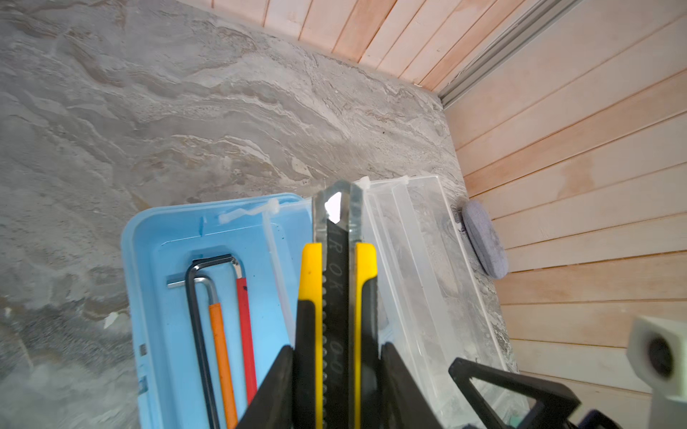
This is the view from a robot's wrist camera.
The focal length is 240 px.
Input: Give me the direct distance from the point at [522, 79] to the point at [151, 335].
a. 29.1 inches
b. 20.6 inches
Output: a. 29.1 inches
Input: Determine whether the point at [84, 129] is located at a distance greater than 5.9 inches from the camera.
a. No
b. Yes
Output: b. Yes
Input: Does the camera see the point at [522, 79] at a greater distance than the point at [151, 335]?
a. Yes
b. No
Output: a. Yes
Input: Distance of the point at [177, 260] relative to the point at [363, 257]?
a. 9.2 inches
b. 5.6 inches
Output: a. 9.2 inches
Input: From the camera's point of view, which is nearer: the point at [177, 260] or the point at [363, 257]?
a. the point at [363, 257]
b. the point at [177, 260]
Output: a. the point at [363, 257]
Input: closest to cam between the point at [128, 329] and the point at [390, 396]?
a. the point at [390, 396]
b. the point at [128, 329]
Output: a. the point at [390, 396]
